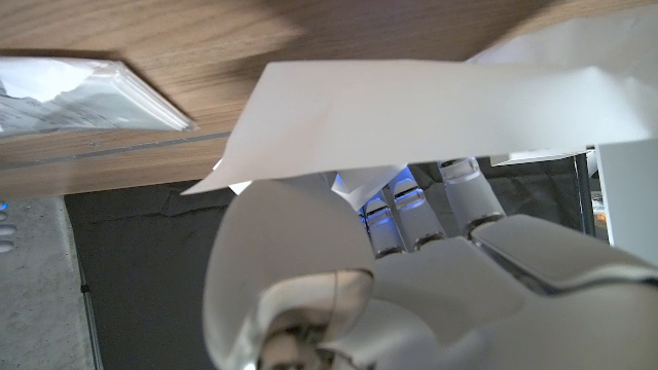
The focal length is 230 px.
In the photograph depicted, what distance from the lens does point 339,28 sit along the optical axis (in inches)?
6.15

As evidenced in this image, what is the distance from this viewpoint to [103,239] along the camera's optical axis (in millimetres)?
792

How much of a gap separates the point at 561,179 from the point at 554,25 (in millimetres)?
569

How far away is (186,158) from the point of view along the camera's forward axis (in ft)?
1.387

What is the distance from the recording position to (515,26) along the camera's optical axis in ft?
0.551

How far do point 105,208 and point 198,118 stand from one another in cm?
80.6

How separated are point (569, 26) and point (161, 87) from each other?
0.330 metres

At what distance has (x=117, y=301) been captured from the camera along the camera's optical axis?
2.642ft

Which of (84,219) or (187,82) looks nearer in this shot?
(187,82)

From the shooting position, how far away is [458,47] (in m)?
0.187

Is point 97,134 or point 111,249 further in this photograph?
point 111,249

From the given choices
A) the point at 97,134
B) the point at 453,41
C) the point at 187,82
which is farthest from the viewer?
the point at 97,134

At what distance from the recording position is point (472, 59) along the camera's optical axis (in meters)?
0.199

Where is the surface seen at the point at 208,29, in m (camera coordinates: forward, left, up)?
(0.148, 0.079, 0.100)

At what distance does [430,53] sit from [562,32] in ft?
0.299

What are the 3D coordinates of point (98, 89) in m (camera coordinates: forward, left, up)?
(0.168, 0.171, 0.072)

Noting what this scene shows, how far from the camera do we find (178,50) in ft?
0.537

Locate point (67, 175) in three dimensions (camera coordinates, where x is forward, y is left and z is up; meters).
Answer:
(0.459, 0.529, 0.039)

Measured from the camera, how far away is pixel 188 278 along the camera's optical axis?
2.455 ft

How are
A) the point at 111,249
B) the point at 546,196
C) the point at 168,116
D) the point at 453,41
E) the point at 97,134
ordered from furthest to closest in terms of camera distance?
the point at 111,249, the point at 546,196, the point at 97,134, the point at 168,116, the point at 453,41

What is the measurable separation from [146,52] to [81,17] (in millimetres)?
33

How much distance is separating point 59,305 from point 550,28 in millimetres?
1310

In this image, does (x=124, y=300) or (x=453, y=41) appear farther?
(x=124, y=300)
